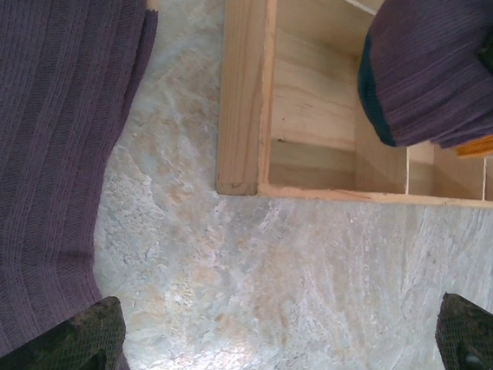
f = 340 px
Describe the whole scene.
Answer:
A light wooden tray with compartments sits on a mottled, stone-patterned surface, with a bundle of purple fabric over its right side. More purple ribbed fabric lies along the left side of the picture. Dark gripper tips show at the two bottom corners.
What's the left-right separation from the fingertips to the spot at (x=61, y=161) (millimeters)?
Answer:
left 96
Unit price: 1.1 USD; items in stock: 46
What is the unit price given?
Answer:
The unit price is 1.1 USD.
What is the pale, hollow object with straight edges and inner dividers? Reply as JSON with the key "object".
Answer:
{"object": "wooden box with compartments"}
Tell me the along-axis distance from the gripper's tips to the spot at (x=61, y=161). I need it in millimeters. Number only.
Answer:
68
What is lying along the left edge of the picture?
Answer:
Purple ribbed fabric
